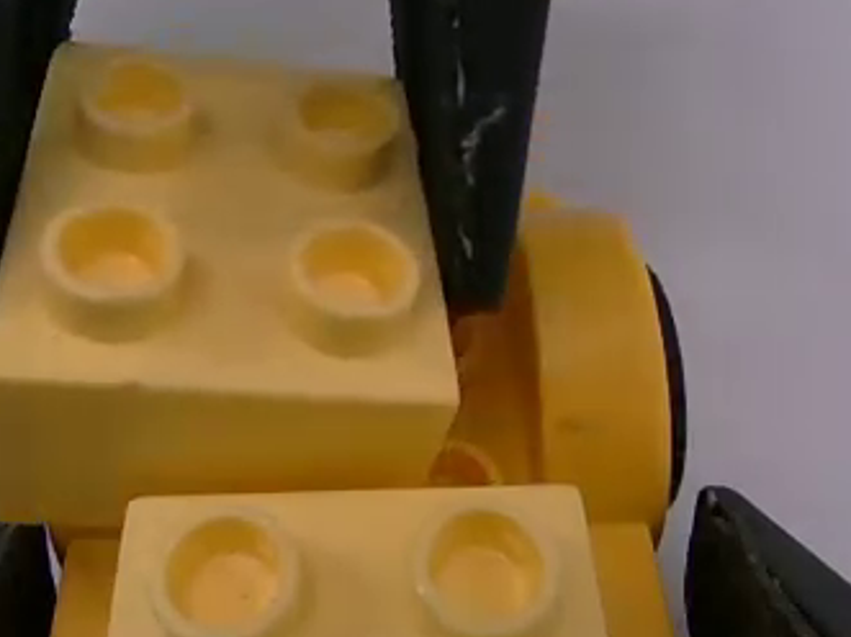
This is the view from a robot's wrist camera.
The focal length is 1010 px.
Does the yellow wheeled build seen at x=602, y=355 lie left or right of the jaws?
Right
